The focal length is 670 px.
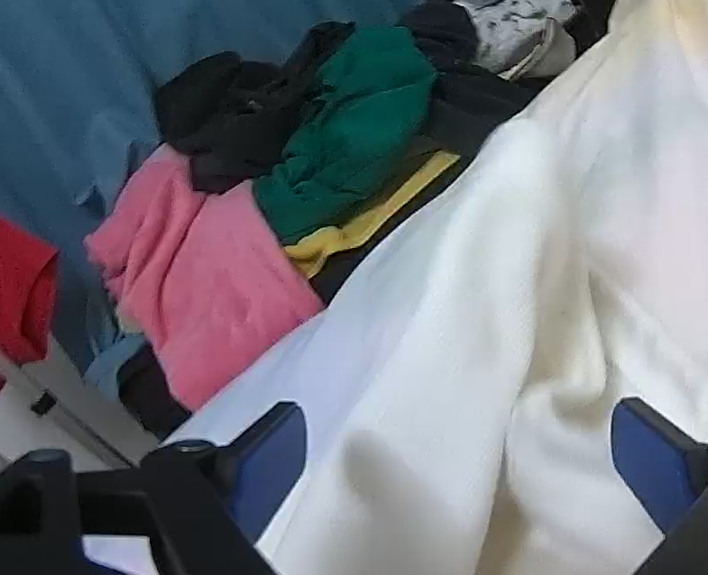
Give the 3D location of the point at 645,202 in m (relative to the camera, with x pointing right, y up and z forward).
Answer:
(0.133, 0.039, 0.286)

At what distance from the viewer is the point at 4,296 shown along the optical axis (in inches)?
40.15

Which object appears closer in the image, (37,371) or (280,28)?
(37,371)

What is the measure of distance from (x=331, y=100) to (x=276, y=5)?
0.476m

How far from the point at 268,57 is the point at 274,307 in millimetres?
687

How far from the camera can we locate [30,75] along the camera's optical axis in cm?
118.6

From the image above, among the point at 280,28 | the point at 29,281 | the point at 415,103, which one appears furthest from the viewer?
the point at 280,28

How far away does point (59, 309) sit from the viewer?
3.847 ft

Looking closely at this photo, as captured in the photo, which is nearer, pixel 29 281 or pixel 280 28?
pixel 29 281

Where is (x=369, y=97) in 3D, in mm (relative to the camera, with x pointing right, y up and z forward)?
(18, 262, 909)

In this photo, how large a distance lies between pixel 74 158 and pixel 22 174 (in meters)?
0.115

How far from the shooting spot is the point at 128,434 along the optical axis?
1.237 metres

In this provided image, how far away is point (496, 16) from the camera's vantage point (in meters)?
1.053

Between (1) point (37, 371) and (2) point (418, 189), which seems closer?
(2) point (418, 189)

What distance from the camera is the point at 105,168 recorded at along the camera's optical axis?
125.1 cm

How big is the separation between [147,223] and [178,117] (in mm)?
240

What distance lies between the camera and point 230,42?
131.8cm

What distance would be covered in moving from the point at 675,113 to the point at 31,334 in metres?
1.066

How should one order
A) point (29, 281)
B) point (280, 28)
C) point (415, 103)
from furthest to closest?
point (280, 28), point (29, 281), point (415, 103)

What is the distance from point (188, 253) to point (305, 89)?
32.0cm

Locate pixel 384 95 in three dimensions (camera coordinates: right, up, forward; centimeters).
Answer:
(3.8, 26.2, 89.6)

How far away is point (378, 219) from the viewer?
902mm

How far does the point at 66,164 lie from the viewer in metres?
1.255
